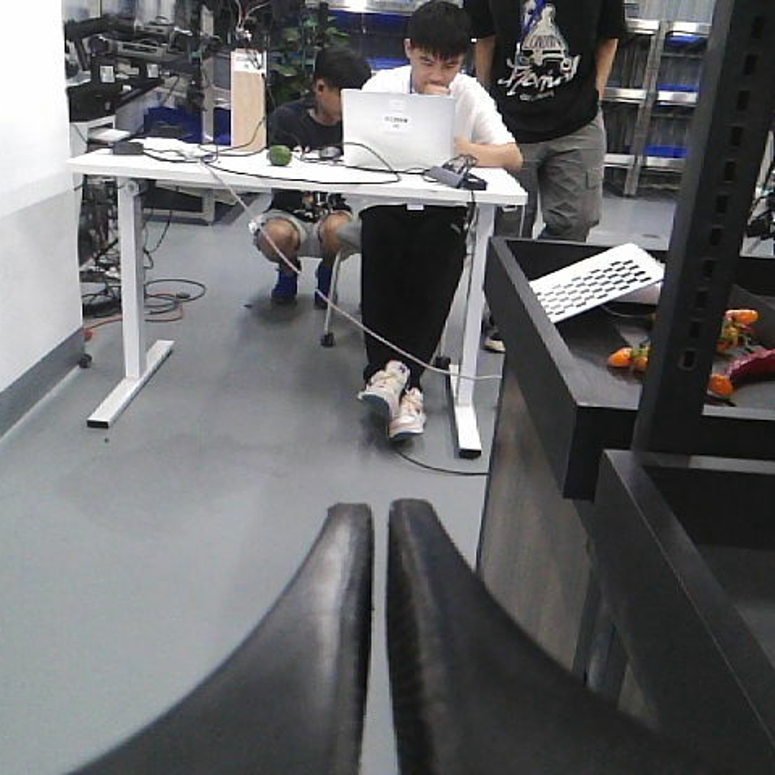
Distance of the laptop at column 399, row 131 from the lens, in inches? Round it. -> 87 in.
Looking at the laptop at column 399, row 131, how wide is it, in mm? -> 201 mm.
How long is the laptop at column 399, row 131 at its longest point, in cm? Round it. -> 31 cm.
